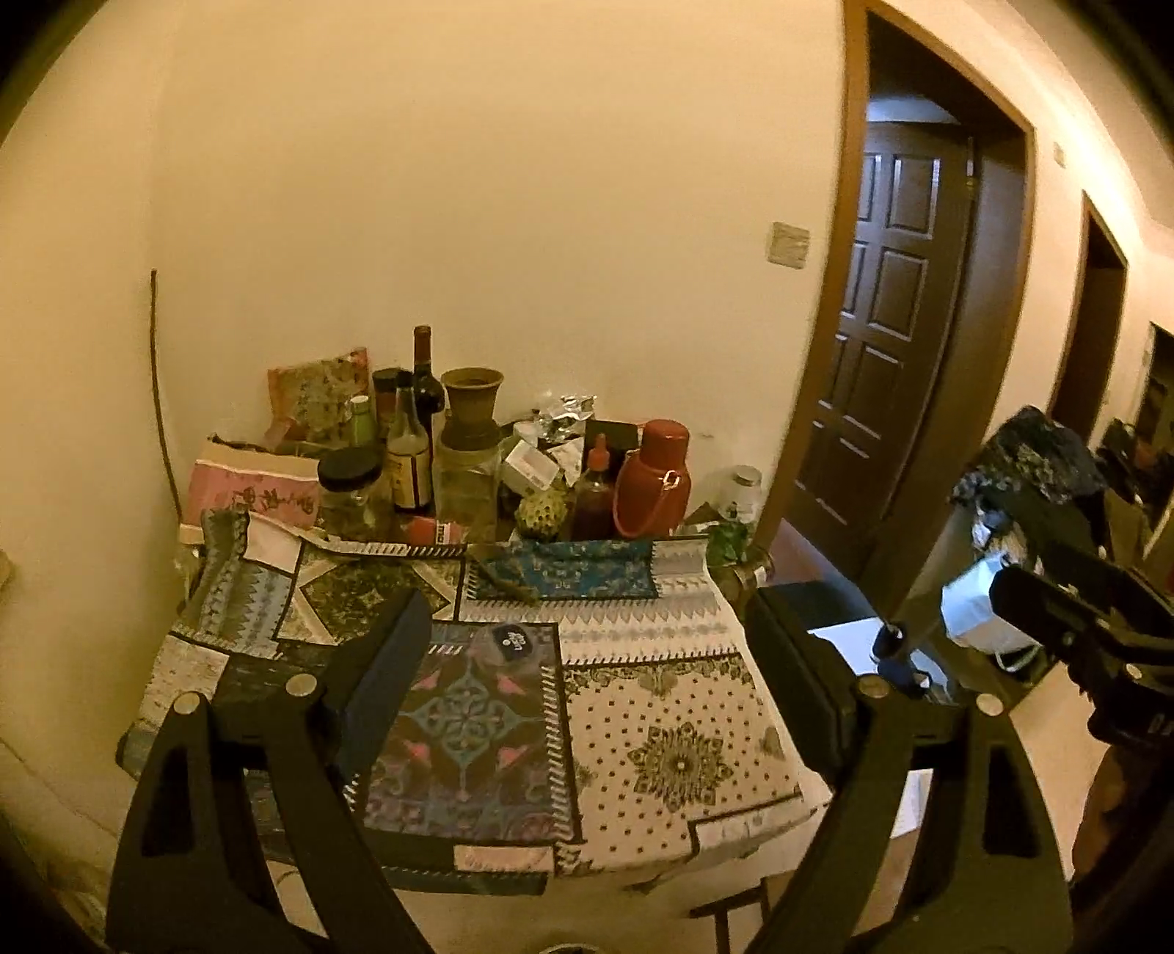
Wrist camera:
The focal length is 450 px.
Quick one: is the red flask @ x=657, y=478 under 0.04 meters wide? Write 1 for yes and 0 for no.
0
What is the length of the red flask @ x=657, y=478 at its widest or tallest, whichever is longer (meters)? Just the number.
0.162
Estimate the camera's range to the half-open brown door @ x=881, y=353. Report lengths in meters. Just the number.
1.417
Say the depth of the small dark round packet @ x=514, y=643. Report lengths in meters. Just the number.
0.490
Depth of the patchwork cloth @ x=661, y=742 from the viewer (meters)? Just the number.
0.390
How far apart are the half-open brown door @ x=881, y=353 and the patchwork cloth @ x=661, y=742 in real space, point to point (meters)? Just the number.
1.641
